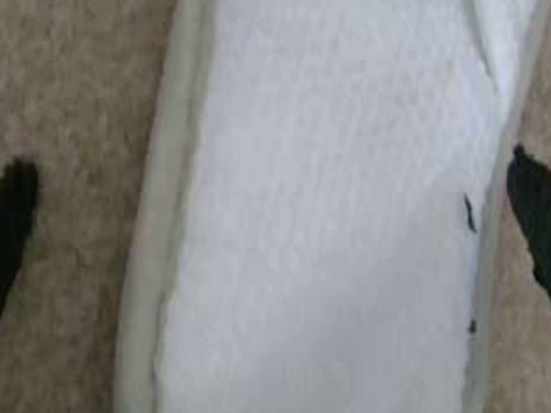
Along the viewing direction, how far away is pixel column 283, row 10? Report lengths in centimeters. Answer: approximately 13 centimeters
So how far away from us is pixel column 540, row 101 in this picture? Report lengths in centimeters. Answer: approximately 16 centimeters
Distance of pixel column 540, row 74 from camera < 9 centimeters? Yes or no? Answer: no
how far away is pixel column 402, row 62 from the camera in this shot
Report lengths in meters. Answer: approximately 0.14 meters
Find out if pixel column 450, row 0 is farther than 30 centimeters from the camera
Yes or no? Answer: no
